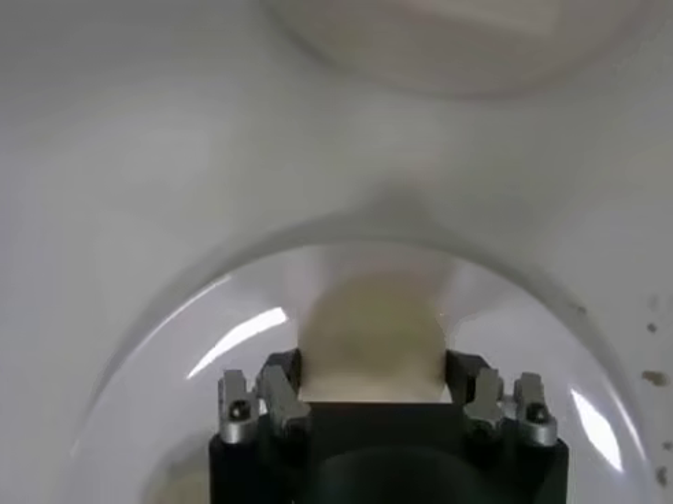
1. What distance separates the spot at column 47, row 80 from the camera?
A: 0.59 m
B: 0.30 m
B
2. please estimate depth for the spot at column 119, row 139
A: 0.14 m
B: 0.07 m
C: 0.29 m
C
3. How far from the camera would you say the spot at column 655, row 156 is?
A: 0.45 m
B: 0.29 m
C: 0.69 m
B
4. Please report the distance between the lens and the spot at column 137, row 195.
A: 0.13 m
B: 0.06 m
C: 0.29 m
D: 0.03 m
C
5. How far away does the spot at column 546, row 134 sit from the point where this was shot?
A: 0.29 m
B: 0.21 m
A
6. Determine the distance from the spot at column 47, row 80 to the spot at column 435, row 43.
A: 0.43 m
B: 0.72 m
C: 0.15 m
D: 0.26 m
D
7. Is the gap between the camera and the spot at column 207, row 162 smaller than 0.52 m?
A: Yes
B: No
A
